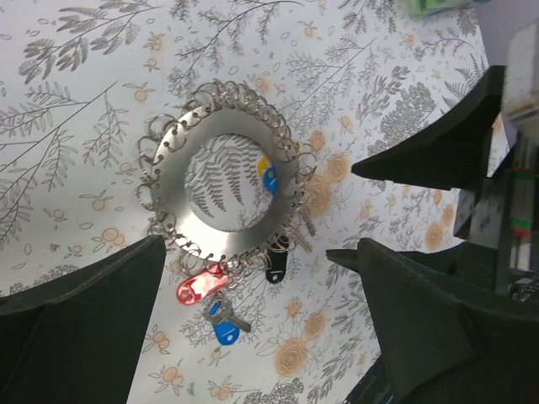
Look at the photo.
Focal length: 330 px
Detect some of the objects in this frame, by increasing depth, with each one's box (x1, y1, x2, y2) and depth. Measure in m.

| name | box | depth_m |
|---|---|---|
| metal ring | [136, 183, 160, 212] | 0.262 |
| metal ring | [152, 109, 297, 258] | 0.267 |
| metal ring | [182, 242, 207, 276] | 0.280 |
| red key tag | [177, 263, 228, 306] | 0.285 |
| metal key | [203, 295, 251, 332] | 0.296 |
| metal ring | [223, 276, 244, 291] | 0.304 |
| blue key tag | [208, 300, 240, 345] | 0.304 |
| yellow key tag | [257, 156, 272, 178] | 0.308 |
| blue key tag | [263, 167, 277, 195] | 0.309 |
| metal ring | [267, 231, 290, 252] | 0.317 |
| black key tag | [265, 237, 289, 284] | 0.325 |
| metal key | [287, 229, 312, 252] | 0.332 |
| metal key | [297, 205, 316, 237] | 0.337 |

